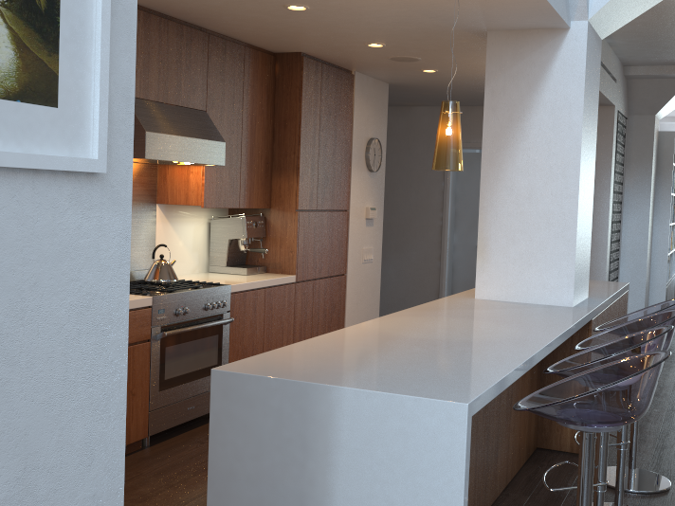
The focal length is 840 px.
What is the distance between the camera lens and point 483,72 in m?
6.70

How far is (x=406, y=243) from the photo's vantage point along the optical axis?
9.52 metres

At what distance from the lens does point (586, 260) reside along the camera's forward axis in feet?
17.4

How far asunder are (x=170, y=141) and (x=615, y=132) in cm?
543

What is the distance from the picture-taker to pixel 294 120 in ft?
20.3

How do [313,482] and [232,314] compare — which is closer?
[313,482]

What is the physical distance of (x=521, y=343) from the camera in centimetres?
359

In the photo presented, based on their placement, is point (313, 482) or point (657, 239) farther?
point (657, 239)

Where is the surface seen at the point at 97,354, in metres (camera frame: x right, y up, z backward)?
(-0.38, -0.16, -1.34)

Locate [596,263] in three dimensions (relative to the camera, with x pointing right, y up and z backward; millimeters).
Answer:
(2698, -114, -8635)

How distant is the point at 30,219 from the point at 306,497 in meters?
1.78

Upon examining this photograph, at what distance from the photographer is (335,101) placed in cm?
666

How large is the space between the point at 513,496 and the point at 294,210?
2826 mm

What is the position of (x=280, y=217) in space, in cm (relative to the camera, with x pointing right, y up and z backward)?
(-42, 27, -628)

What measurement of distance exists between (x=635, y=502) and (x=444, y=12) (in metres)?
2.77

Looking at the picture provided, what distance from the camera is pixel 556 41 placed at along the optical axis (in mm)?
4886

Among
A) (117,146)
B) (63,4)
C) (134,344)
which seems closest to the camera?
(63,4)

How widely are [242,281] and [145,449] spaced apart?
1.33 m

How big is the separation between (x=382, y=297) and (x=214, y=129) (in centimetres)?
465

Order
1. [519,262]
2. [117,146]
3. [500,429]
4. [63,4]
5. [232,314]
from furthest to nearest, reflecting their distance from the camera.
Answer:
1. [232,314]
2. [519,262]
3. [500,429]
4. [117,146]
5. [63,4]

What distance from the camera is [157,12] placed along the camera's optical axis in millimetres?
4985

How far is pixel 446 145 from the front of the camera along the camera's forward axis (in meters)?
3.83

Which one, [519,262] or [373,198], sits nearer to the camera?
[519,262]
